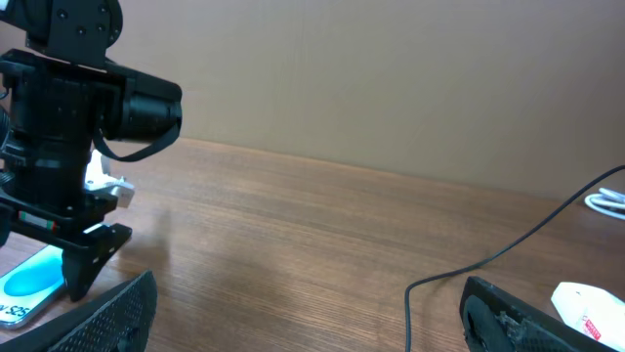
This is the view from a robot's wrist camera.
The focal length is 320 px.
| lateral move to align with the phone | 0.27 m to the left. |
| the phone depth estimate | 0.30 m. |
